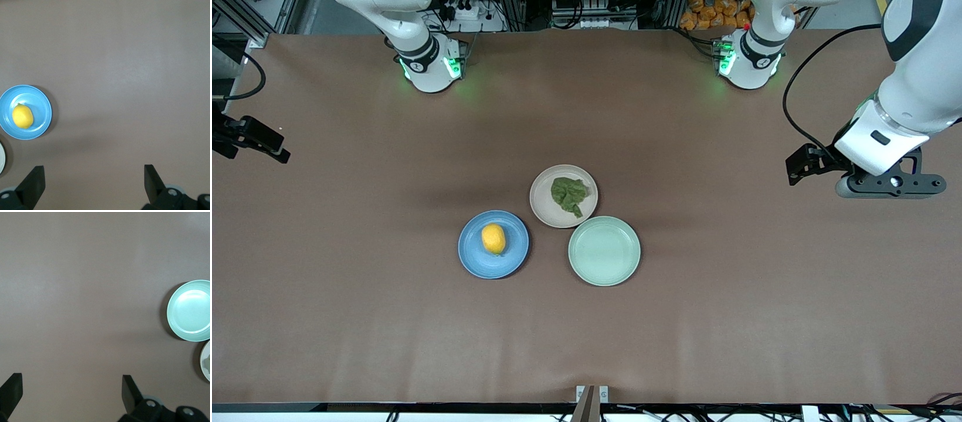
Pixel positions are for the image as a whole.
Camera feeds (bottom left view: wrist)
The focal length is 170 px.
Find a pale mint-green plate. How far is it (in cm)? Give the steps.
Position in the image: (195, 310)
Edge pixels: (194, 280), (194, 341)
Apparent span = 341 - 280 = 61 px
True span: about 19.9 cm
Distance from the camera = focal length * true span / apparent span = 170 * 19.9 / 61 = 55.5 cm
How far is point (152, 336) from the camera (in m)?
0.58
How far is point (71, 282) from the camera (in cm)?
55.9
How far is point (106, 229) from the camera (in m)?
0.54
